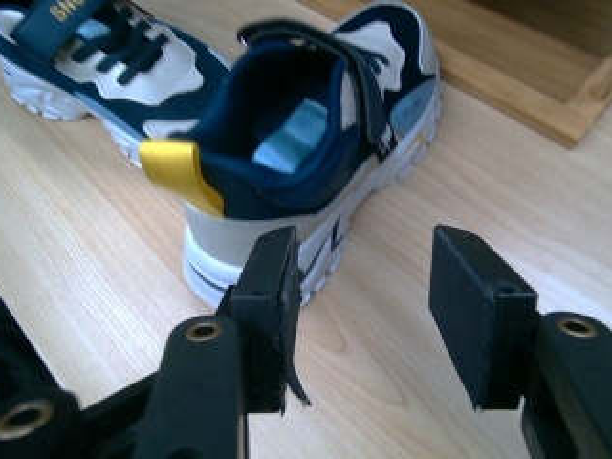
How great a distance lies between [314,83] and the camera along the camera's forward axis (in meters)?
0.22

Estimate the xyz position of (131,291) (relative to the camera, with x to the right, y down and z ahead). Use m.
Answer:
(-0.102, 0.036, 0.250)

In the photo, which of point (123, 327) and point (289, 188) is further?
point (123, 327)

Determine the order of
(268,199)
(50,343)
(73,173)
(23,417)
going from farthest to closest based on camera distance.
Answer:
(73,173) > (50,343) > (268,199) > (23,417)

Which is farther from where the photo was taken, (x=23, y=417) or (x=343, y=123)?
(x=343, y=123)

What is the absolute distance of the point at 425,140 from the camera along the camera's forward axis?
0.26 metres

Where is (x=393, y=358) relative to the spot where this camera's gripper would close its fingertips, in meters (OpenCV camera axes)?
(0.029, 0.060, 0.099)

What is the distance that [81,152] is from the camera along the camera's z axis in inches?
12.10

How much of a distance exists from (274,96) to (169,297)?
12.8 cm

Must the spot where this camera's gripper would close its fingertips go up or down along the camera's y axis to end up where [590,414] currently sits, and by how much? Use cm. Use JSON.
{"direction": "down", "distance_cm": 1.7}

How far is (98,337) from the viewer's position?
241 mm

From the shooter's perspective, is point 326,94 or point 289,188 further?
point 326,94

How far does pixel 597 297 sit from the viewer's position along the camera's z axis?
0.21 m

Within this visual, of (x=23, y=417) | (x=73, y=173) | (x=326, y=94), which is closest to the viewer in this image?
(x=23, y=417)

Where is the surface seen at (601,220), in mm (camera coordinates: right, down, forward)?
(169, -5, 226)

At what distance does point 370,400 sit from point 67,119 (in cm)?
29.5

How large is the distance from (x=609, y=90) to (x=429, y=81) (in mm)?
119

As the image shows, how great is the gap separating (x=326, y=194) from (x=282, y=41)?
0.268 feet

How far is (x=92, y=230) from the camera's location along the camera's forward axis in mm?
275

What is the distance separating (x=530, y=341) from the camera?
0.07 meters

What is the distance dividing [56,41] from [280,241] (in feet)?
0.78

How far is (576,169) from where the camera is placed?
0.798 ft

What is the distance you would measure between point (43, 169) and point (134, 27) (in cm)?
12.2

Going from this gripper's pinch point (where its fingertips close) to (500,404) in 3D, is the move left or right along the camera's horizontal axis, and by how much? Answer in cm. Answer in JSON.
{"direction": "right", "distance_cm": 2.0}

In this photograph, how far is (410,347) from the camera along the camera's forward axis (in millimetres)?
212

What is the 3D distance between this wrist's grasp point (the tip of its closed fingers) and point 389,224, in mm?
138

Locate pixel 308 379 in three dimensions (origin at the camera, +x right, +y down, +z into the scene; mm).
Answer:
(2, 77, 213)
